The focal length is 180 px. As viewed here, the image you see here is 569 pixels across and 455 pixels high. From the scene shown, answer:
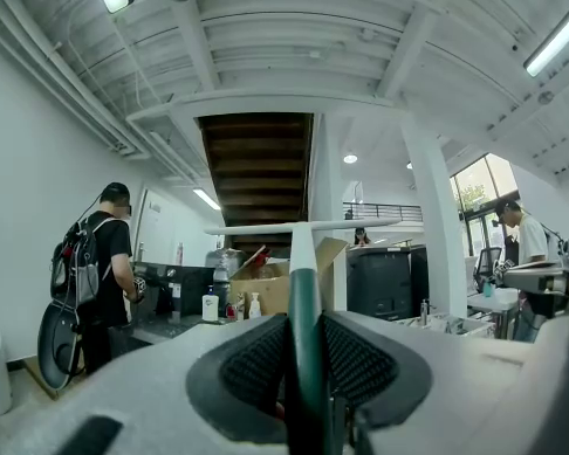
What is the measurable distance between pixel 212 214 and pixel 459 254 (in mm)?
4563

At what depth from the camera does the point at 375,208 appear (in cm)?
672.3

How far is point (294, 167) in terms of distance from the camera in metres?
2.162

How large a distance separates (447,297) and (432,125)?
1626 mm

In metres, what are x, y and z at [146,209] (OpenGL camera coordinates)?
(-2.263, 0.290, -2.537)

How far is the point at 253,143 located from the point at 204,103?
28.22 inches

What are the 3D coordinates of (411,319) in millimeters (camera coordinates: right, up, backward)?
(815, -606, -903)

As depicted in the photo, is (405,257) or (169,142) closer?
(405,257)

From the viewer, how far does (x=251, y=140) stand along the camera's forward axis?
6.568ft

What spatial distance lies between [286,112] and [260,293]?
186.4cm

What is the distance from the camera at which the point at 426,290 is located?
128.0 cm

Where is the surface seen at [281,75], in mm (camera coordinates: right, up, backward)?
(-51, 1434, -1369)

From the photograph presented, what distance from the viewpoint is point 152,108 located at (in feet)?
4.478

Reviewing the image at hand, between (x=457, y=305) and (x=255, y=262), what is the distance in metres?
1.636

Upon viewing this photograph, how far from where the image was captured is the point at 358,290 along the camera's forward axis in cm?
132.8

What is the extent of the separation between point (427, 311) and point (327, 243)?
86.9 centimetres

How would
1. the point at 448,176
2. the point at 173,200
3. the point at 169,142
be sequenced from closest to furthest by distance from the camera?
the point at 448,176
the point at 169,142
the point at 173,200

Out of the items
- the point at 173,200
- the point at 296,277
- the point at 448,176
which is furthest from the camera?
the point at 173,200

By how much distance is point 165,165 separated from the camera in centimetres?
245.3

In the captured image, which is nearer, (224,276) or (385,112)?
(385,112)

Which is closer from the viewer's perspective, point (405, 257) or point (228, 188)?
point (405, 257)

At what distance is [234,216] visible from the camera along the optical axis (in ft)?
9.040

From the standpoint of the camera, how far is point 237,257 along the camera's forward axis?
221.1 cm
